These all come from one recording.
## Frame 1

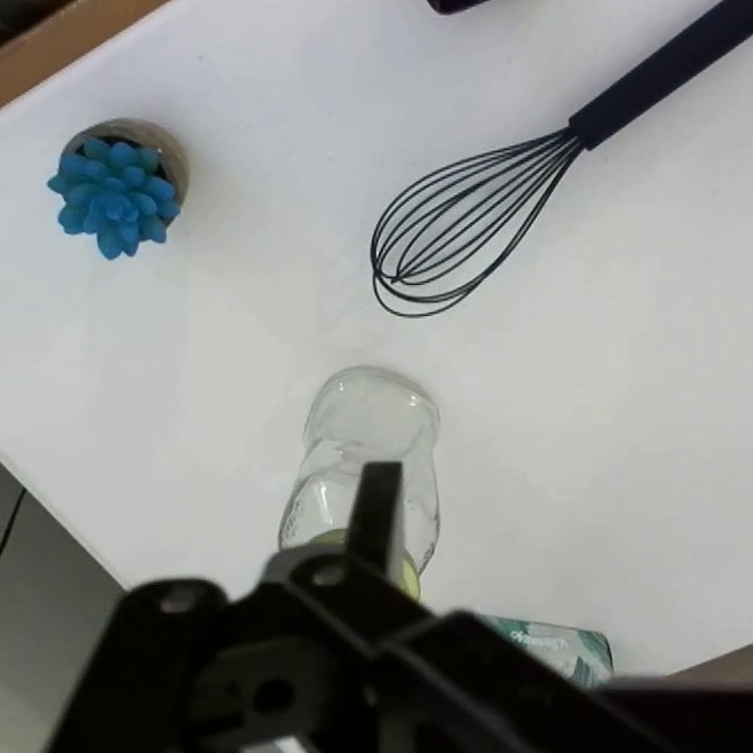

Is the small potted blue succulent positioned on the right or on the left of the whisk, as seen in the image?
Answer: Left
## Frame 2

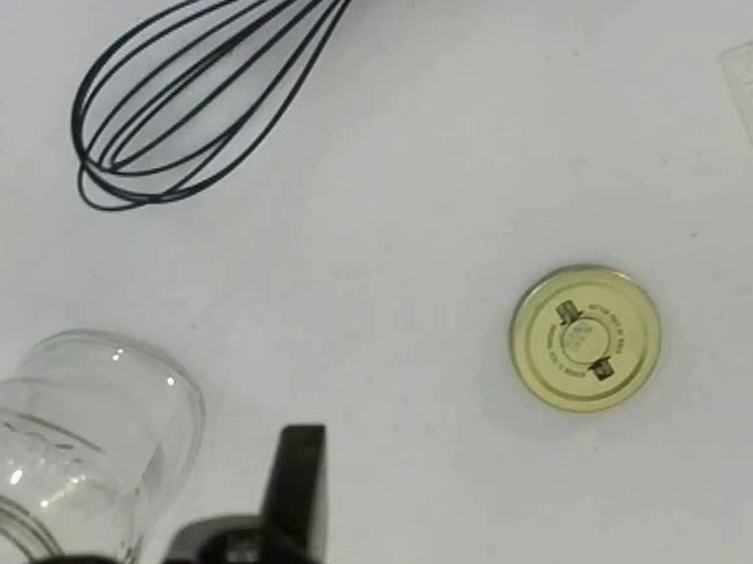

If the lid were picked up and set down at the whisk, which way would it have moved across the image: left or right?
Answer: Left
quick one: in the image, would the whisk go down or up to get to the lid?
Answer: Down
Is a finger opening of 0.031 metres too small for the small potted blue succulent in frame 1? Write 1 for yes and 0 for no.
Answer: 1
